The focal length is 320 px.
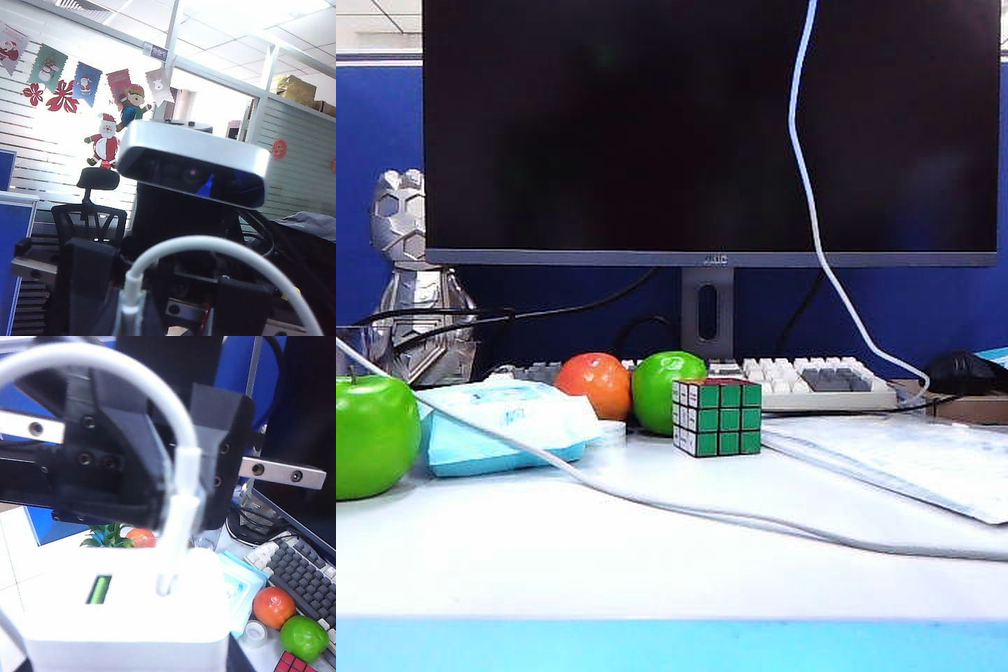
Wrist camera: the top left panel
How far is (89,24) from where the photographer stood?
1.895 metres

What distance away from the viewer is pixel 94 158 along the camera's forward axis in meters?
1.971

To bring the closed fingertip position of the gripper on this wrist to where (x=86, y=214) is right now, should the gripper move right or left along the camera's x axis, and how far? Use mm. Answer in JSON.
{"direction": "left", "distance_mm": 483}

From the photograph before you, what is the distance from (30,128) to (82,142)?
29.8 cm

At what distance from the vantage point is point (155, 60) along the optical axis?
210.4 centimetres

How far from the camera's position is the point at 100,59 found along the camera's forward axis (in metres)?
1.941

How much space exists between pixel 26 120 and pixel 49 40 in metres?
0.469

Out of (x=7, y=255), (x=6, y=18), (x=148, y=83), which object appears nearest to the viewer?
(x=7, y=255)

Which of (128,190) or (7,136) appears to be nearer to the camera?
(7,136)

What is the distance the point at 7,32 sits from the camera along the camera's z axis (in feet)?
5.594

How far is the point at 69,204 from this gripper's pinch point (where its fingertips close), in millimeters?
1926

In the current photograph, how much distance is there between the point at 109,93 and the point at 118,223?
0.820 m

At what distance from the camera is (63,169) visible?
1895 mm

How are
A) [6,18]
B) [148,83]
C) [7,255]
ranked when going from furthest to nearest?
1. [148,83]
2. [6,18]
3. [7,255]

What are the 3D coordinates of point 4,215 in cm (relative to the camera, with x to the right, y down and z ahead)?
(-33.2, 9.6, 64.3)

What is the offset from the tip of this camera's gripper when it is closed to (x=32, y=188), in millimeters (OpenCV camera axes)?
(-771, 81, 1731)

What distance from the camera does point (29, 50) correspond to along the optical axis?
5.792ft

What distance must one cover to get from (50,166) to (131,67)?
2.615 ft

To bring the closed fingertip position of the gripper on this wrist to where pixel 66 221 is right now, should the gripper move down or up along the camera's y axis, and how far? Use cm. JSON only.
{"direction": "down", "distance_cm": 27.1}

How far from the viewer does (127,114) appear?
203.6 centimetres

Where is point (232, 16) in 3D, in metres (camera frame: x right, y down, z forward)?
(0.528, -1.238, 2.622)

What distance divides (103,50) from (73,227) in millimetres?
1082

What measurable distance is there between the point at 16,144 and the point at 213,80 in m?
1.380

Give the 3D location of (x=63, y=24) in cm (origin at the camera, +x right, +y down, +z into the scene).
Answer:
(-60.3, -82.5, 183.2)

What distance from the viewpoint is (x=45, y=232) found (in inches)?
73.43

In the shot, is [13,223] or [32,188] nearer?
[13,223]

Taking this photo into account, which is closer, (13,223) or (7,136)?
(13,223)
